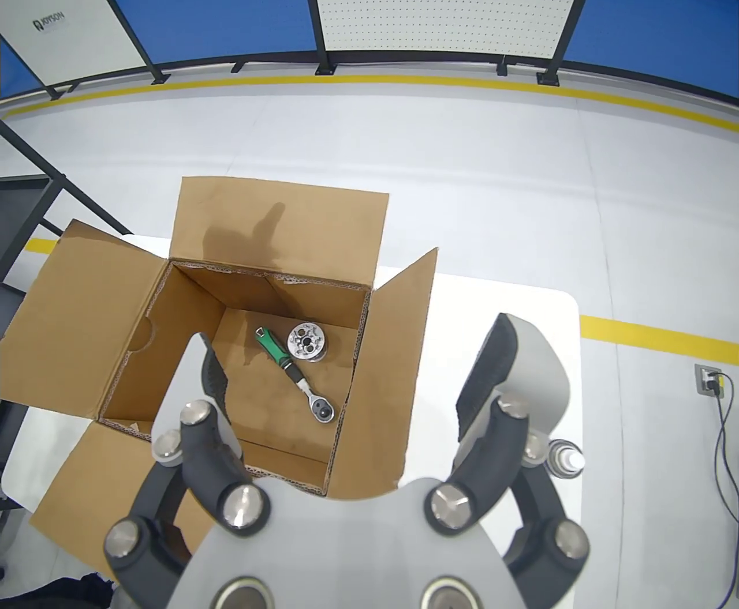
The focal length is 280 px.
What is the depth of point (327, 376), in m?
0.460
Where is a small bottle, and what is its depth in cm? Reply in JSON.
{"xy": [563, 458], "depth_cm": 30.9}
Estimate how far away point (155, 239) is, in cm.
61.7
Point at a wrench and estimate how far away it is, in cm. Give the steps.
Location: (292, 373)
Edge pixels: (255, 330), (331, 420)
Size in the image = sqrt((331 - 255)^2 + (420 - 330)^2) = 118 px
True size ≈ 20.0 cm
Depth = focal length * true size / size in the image = 280 * 20.0 / 118 = 47.5 cm
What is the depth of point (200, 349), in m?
0.100
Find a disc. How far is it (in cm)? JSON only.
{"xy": [307, 341], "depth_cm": 43.0}
